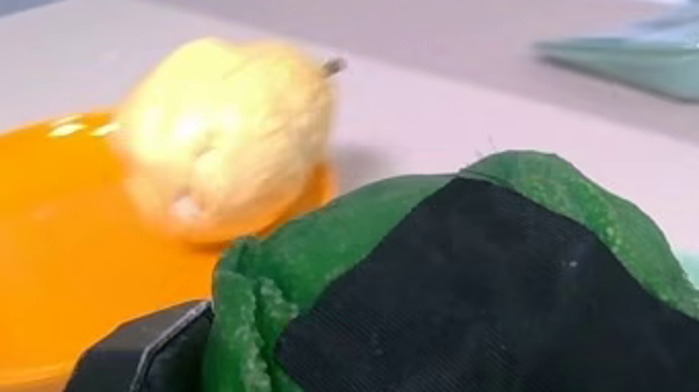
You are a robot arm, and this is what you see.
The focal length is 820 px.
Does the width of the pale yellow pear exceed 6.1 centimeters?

Yes.

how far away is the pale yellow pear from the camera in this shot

28.4 centimeters.

